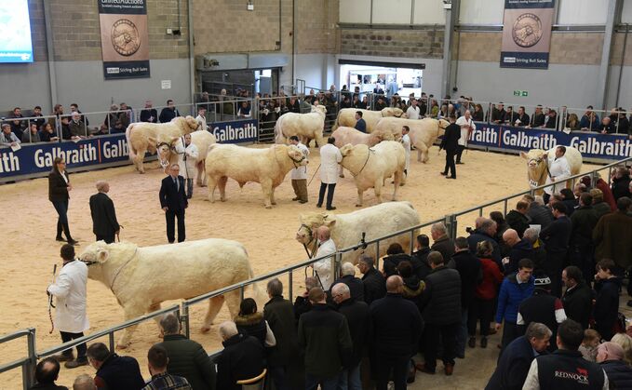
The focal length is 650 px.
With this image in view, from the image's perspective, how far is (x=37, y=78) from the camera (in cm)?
1884

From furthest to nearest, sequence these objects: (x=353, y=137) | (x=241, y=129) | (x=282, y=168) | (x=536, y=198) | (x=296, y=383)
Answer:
(x=241, y=129), (x=353, y=137), (x=282, y=168), (x=536, y=198), (x=296, y=383)

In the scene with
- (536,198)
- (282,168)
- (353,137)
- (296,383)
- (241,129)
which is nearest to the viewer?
(296,383)

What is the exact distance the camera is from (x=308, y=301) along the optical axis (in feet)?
19.5

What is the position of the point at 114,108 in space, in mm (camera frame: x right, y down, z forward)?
(-6044, -2602, 19484)

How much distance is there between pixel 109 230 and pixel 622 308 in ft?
24.9

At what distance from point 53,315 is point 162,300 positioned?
1.77 m

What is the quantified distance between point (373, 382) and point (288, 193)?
914 cm

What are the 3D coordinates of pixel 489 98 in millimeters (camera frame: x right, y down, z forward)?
(6373, -3563, 23859)

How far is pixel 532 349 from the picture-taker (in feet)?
16.7

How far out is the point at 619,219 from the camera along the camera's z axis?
8438mm

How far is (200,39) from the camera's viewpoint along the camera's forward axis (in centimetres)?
2303

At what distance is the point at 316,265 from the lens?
7082 mm

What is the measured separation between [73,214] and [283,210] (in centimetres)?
437

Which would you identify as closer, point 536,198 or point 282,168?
point 536,198

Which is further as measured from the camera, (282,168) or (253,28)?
(253,28)

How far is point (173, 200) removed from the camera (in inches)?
430

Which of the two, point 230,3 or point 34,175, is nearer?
point 34,175

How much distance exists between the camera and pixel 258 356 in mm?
5238

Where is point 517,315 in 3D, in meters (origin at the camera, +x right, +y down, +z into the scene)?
(2.06, 1.22, 6.60)

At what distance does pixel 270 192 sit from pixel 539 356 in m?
9.87

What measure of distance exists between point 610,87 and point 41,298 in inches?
732

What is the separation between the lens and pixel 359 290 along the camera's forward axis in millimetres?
6289
